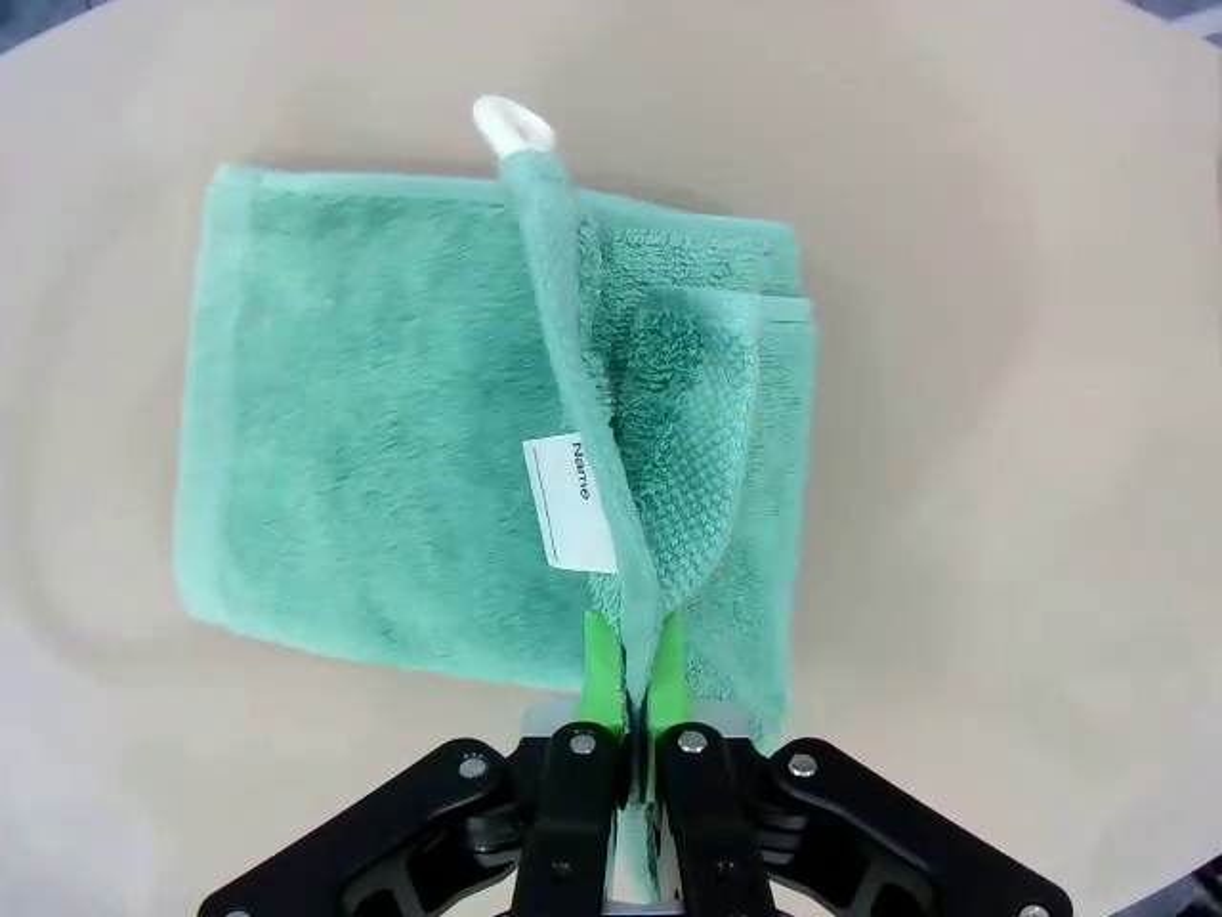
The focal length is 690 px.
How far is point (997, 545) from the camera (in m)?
0.26
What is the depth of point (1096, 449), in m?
0.26
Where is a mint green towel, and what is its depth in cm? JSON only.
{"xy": [396, 325], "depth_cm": 22.3}
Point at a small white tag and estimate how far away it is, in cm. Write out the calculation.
Location: (575, 526)
Edges: (555, 436), (583, 569)
Size in pixels = sqrt((583 - 555)^2 + (569 - 436)^2) = 136 px
Real size: about 2.7 cm
Depth = focal length * real size / size in pixels = 690 * 2.7 / 136 = 13.7 cm
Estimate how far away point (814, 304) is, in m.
0.23
